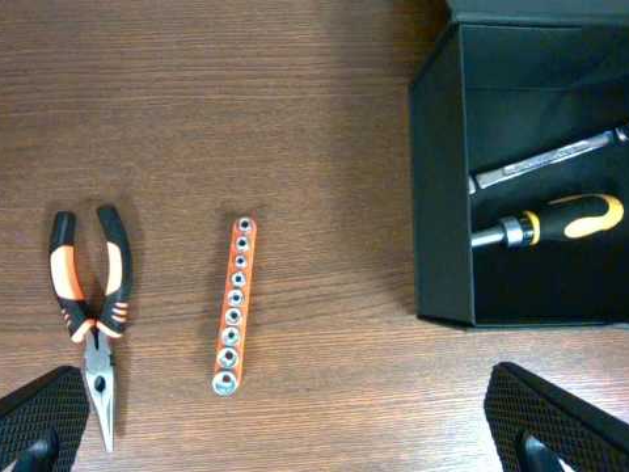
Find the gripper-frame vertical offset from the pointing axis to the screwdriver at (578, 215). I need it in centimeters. down: 4.3 centimeters
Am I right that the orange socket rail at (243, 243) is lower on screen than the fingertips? no
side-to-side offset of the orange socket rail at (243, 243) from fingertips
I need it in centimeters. left: 3.2 centimeters
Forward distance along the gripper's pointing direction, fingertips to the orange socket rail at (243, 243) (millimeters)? 196 millimeters
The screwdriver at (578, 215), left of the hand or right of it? right
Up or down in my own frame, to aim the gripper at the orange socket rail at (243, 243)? down
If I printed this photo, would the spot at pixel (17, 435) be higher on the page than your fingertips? no
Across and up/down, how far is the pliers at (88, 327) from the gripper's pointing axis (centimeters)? left: 13.5 centimeters and down: 10.8 centimeters
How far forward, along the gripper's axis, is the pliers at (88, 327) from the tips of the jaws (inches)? 6.2 inches
